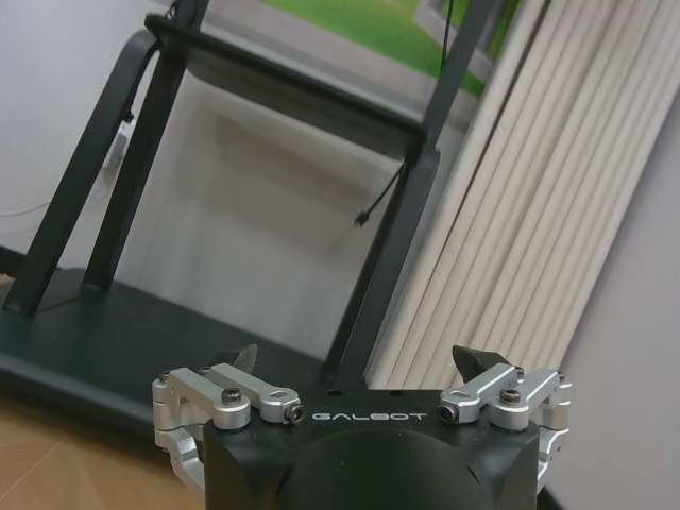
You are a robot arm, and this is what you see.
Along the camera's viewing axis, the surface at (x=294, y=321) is 97 cm out.
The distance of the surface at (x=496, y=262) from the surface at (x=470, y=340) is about 16 cm.
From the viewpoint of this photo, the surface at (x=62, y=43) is 88 cm away.
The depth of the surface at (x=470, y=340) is 84 cm.
